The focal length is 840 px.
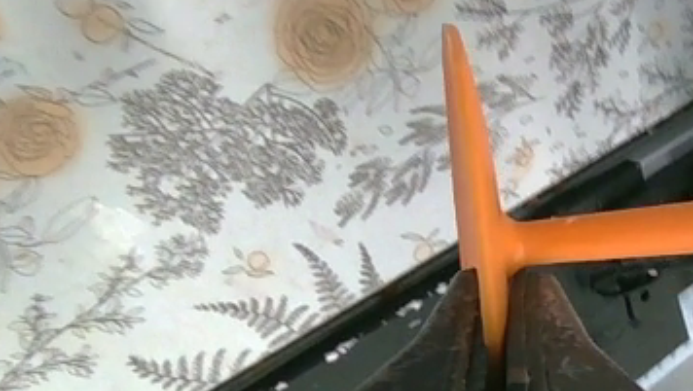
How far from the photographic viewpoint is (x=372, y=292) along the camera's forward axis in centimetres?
36.2

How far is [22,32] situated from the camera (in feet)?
0.940

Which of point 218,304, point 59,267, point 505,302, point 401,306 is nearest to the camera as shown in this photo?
point 505,302

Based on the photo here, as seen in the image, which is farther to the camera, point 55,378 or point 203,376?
point 203,376

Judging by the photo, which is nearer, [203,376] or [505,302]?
[505,302]

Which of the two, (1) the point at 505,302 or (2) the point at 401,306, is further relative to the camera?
(2) the point at 401,306

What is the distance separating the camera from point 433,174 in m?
0.360

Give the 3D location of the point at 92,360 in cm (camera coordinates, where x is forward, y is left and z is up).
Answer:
(32.0, 8.7, -5.8)

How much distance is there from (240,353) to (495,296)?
0.778ft

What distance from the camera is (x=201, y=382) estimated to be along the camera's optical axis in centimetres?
33.9

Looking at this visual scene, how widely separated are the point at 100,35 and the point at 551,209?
210 mm

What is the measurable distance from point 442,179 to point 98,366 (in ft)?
0.494

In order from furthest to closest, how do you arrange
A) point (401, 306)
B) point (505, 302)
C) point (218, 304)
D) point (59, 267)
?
point (401, 306), point (218, 304), point (59, 267), point (505, 302)

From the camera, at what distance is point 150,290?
32.3 cm

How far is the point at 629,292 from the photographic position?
41.3cm

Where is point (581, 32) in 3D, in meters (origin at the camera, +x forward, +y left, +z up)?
(0.375, -0.109, 0.076)

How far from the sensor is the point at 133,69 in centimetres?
30.2

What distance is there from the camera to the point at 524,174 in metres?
0.380

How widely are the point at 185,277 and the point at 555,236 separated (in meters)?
0.212

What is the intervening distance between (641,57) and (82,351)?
27.5cm

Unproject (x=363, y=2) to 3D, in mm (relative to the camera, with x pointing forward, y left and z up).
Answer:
(329, -8, 75)

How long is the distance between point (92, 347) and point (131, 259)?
0.033 m

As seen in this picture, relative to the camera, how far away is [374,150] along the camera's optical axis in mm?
346
